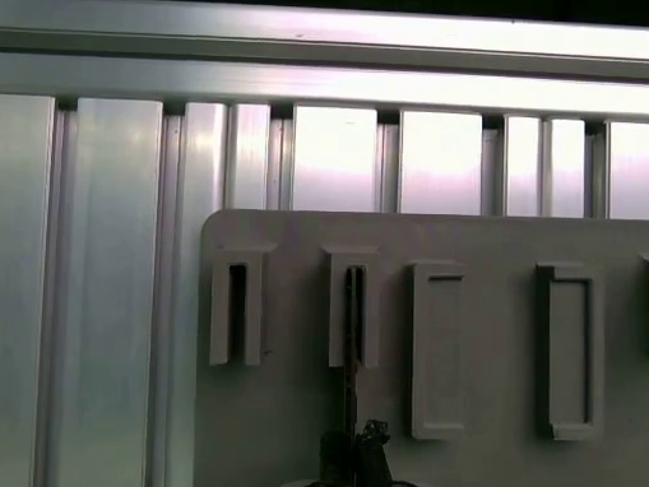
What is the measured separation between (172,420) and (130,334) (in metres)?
0.034

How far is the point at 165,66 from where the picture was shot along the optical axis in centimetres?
18.4

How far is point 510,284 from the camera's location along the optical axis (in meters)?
0.181

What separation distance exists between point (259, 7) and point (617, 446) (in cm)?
20.6

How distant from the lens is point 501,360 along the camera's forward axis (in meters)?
0.180

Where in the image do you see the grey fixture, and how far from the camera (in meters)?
(485, 465), 0.179 meters

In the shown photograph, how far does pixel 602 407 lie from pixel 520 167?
0.088 metres

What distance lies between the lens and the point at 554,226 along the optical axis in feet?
0.602

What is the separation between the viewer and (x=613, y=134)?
191 millimetres

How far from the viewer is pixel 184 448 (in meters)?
0.180

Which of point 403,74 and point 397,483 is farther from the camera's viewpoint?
point 403,74

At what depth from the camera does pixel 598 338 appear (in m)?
0.171

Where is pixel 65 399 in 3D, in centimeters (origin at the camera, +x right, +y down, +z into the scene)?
(-9.3, 5.6, 17.9)

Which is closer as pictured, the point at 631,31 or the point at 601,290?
the point at 601,290

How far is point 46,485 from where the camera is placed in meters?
0.178

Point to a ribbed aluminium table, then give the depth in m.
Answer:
(65,312), 0.179 m

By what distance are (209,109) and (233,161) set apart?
0.070 ft

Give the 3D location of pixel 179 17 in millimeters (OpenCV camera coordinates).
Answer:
(-53, -83, 183)

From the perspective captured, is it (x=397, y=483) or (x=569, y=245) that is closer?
(x=397, y=483)
